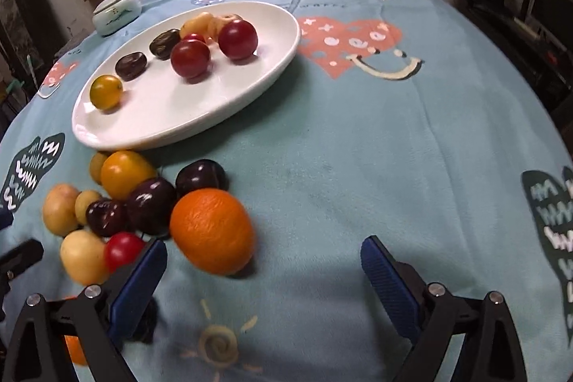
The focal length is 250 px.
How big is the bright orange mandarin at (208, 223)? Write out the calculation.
Actual size ≈ 4.3 cm
Edges: (188, 193), (239, 270)
Apparent size = √((239 − 188)² + (270 − 193)²) = 92 px
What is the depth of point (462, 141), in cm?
13.8
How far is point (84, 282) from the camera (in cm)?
10.9
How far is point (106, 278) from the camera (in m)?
0.12
